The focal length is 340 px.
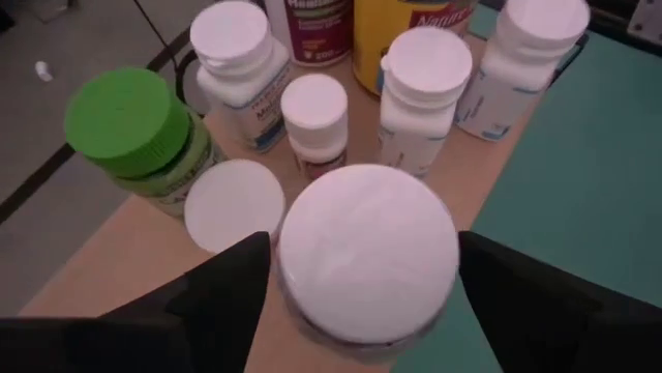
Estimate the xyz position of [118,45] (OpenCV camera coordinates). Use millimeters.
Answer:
(-959, -642, 1474)

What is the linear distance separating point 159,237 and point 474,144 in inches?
8.37

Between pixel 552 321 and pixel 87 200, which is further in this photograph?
pixel 87 200

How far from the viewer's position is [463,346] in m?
0.304

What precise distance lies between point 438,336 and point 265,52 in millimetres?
280

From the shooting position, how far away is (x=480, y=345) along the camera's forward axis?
304 millimetres

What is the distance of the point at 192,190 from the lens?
0.150m

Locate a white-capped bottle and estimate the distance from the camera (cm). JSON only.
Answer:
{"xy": [368, 254], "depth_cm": 8.6}

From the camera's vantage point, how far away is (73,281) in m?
0.194

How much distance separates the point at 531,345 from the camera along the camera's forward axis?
72mm

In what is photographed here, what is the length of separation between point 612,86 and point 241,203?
49.0 cm

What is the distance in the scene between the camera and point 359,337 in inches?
3.12

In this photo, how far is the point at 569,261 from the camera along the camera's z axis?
331mm

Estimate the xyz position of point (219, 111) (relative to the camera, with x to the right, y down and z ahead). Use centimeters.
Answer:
(-6.4, -4.4, 18.7)

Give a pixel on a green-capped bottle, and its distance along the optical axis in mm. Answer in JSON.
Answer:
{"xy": [130, 118], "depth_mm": 123}

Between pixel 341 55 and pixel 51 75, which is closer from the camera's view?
pixel 341 55

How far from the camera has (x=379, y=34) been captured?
0.186 m

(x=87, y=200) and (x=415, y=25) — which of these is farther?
(x=87, y=200)

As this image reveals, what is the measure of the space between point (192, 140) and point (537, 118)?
0.402 meters
